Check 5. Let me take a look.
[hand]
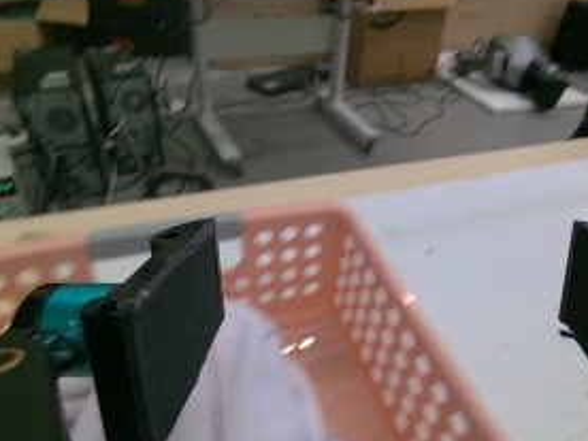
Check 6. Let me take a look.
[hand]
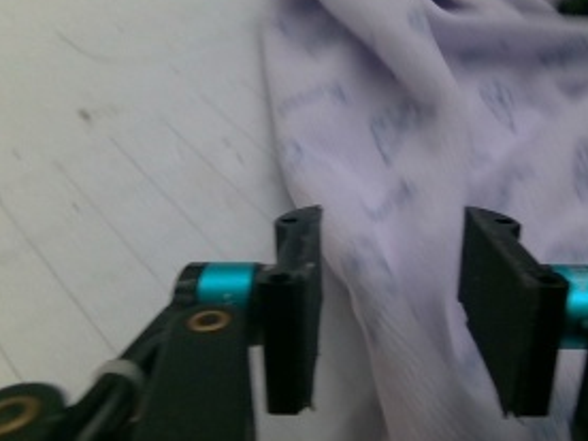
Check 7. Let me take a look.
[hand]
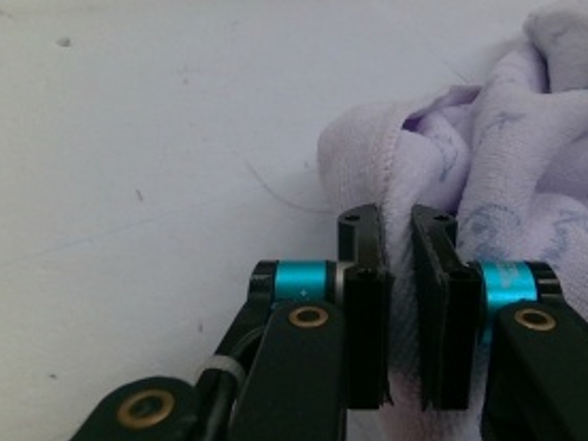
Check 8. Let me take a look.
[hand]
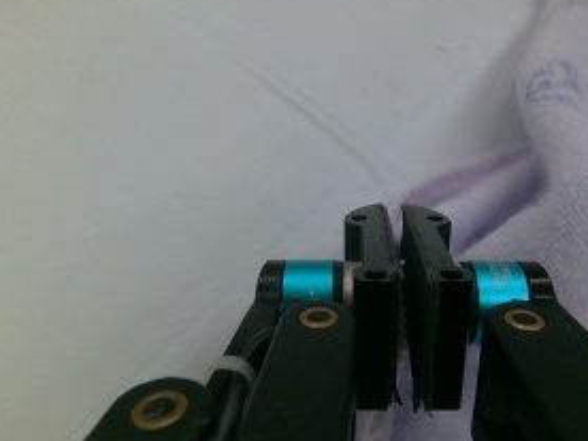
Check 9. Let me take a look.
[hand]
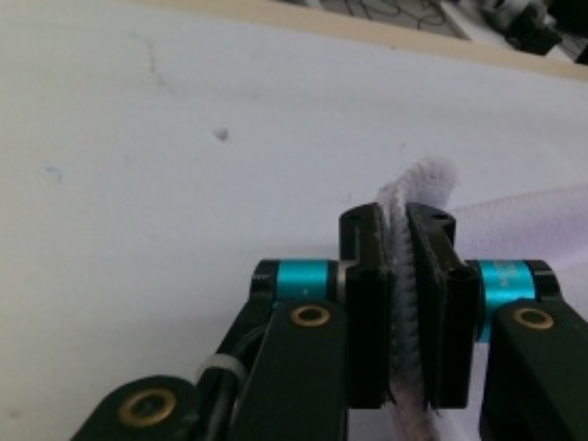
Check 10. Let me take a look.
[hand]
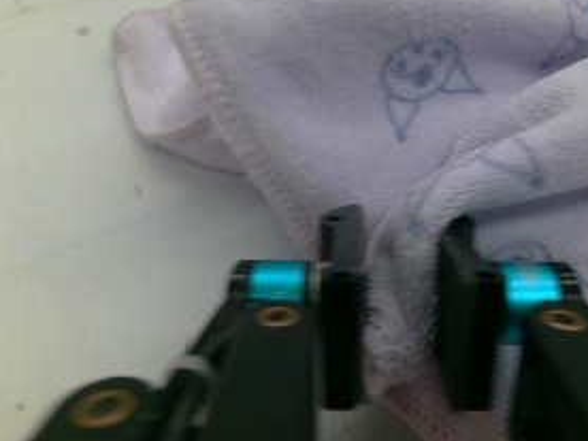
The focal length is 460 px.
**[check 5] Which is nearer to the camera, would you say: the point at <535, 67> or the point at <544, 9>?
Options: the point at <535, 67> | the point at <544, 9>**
the point at <535, 67>

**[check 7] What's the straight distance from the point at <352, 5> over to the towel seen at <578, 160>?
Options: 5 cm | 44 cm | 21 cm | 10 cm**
21 cm

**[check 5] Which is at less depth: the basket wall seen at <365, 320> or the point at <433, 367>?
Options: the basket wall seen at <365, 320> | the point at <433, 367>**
the point at <433, 367>

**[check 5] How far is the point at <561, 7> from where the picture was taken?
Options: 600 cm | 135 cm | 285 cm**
285 cm

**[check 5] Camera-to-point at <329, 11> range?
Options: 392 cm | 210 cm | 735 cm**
210 cm

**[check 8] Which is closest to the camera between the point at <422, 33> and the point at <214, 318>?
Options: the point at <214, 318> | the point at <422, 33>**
the point at <214, 318>

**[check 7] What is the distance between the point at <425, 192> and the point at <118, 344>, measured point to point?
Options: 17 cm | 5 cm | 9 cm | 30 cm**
9 cm

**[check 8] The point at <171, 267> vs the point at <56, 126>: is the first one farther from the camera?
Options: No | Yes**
No

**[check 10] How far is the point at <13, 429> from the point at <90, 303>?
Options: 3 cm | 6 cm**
3 cm

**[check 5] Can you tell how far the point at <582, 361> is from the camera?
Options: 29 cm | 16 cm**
29 cm

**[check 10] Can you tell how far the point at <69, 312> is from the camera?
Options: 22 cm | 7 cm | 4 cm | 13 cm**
13 cm

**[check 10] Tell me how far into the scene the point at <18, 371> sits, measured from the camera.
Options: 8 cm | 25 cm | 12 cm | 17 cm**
12 cm

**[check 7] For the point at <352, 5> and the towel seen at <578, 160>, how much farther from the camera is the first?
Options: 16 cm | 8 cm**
16 cm

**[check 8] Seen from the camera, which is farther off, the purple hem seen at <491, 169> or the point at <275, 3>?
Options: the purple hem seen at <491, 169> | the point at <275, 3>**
the point at <275, 3>

